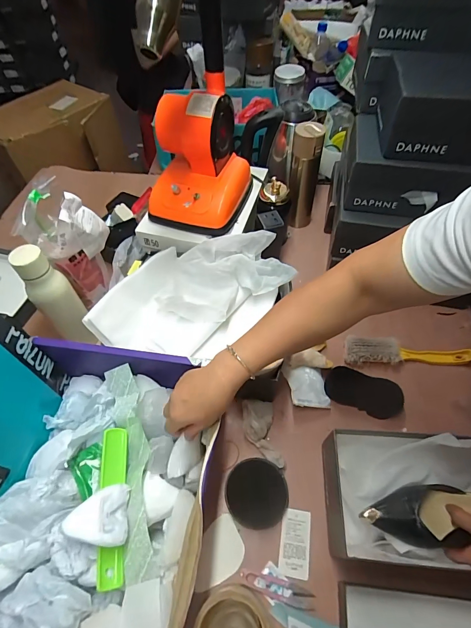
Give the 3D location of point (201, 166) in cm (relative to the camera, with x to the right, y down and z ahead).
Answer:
(-7.0, -30.0, 67.8)

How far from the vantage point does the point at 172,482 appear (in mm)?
483

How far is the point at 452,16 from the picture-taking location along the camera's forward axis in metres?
0.50

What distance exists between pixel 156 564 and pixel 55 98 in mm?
1612

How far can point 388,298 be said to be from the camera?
1.276 feet

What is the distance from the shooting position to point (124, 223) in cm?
77.7

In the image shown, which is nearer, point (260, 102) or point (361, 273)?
point (361, 273)

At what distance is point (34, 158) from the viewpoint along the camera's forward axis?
1205 millimetres

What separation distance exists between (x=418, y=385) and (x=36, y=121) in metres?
1.59

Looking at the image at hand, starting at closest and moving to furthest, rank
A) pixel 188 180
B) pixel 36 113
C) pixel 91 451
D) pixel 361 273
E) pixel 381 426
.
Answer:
pixel 361 273 → pixel 91 451 → pixel 381 426 → pixel 188 180 → pixel 36 113

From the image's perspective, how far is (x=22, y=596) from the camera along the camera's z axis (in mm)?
381

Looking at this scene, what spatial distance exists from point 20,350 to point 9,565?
268 millimetres

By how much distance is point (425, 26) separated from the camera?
53.3cm

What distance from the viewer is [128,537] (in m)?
0.42

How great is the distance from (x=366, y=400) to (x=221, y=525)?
0.32 m

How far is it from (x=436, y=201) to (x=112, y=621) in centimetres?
74.8

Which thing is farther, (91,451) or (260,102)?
(260,102)

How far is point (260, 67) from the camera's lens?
3.415 ft

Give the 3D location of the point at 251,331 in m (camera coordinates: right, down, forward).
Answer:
(0.020, 0.022, 0.425)

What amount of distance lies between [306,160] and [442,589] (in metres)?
0.75

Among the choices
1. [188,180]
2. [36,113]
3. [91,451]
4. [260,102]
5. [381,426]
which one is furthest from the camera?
[36,113]

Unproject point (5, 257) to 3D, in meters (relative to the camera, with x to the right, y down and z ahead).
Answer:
(-0.556, -0.137, 0.806)

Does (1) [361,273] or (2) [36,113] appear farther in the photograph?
(2) [36,113]
